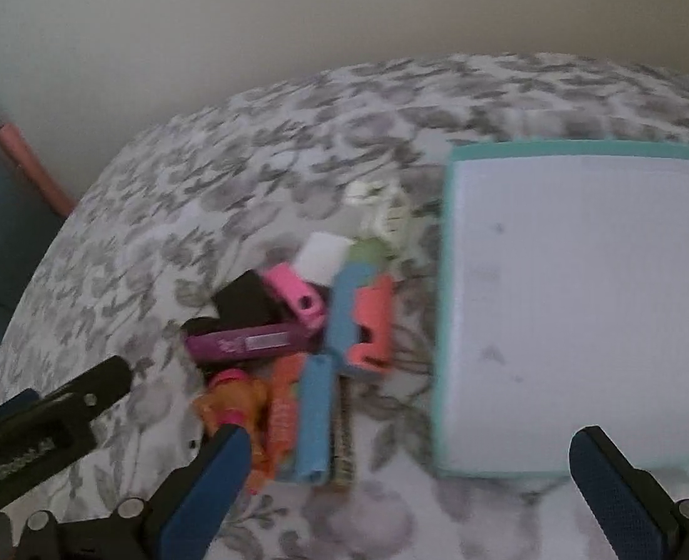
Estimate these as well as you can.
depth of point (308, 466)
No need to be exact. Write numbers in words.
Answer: Seventeen centimetres.
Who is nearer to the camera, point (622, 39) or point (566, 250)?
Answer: Point (566, 250).
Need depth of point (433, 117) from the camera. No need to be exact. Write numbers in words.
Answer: Thirty-six centimetres.
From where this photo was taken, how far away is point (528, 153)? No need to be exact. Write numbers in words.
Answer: Twenty-six centimetres.
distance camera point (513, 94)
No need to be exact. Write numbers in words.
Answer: Thirty-six centimetres.
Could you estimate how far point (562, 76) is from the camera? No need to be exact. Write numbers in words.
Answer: Thirty-five centimetres.
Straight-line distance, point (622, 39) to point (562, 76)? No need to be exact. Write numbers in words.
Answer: Fifteen centimetres.
